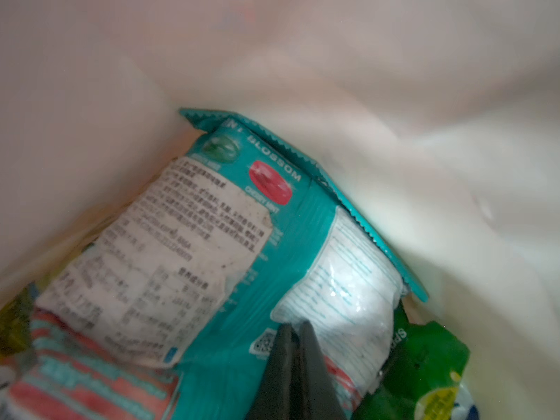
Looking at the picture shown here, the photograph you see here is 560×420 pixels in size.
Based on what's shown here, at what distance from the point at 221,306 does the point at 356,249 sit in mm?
57

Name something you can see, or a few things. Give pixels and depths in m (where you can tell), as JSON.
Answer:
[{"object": "teal snack packet", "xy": [243, 225], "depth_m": 0.090}, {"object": "green packet", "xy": [422, 364]}]

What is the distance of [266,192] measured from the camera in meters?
0.096

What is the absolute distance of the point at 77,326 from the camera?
0.070 metres

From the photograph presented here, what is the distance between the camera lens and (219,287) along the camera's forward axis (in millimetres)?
82

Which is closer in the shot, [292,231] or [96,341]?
[96,341]

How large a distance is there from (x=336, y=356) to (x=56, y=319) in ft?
0.304

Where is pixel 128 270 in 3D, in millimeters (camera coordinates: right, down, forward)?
(-47, 18, 76)

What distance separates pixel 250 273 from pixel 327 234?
1.38 inches

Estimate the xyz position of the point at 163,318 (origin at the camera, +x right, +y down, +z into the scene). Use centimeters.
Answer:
(-3.6, 3.2, 7.5)

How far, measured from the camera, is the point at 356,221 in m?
0.103

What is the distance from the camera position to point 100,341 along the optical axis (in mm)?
71

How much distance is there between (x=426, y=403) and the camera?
3.94 inches

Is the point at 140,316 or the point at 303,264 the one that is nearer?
the point at 140,316

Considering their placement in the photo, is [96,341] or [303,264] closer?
[96,341]

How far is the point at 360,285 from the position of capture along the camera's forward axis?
3.87 inches

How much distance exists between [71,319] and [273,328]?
0.061 m

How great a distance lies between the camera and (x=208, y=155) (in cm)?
9.6
